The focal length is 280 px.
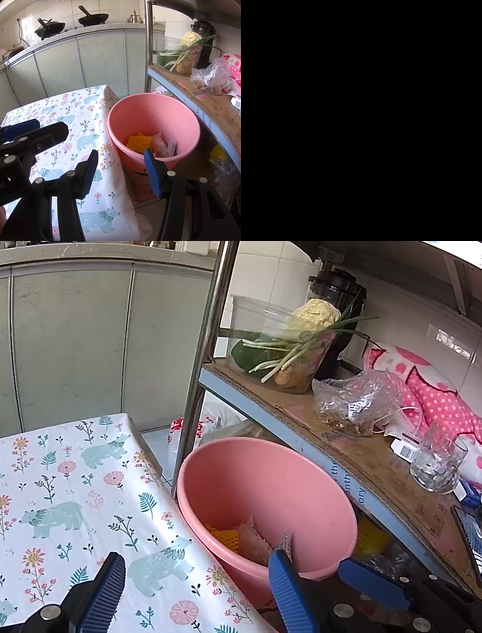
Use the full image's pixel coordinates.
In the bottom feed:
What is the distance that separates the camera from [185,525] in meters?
0.253

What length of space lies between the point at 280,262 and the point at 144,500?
0.915 m

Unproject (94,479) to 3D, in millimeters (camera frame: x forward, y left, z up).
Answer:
(277, 158, -43)

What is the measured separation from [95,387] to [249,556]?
2.684ft

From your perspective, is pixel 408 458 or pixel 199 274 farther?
pixel 199 274

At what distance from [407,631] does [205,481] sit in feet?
1.075

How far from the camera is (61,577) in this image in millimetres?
176

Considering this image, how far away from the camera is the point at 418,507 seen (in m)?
0.344

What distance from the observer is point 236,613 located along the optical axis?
0.618 feet

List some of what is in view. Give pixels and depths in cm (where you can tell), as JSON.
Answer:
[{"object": "tablecloth", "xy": [26, 522], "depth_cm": 20.4}, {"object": "cushion", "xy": [446, 402]}]

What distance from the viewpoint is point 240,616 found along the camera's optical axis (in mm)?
187

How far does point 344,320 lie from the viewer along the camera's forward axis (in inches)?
18.87

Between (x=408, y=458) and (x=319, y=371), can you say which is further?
(x=319, y=371)

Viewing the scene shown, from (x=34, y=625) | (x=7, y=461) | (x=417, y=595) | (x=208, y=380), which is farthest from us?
(x=208, y=380)

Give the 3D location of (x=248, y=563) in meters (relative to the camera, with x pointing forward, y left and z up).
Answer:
(0.230, -0.009, -0.109)

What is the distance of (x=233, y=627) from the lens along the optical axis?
18.0cm

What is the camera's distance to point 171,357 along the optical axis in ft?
3.531

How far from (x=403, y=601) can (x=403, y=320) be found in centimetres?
71.4
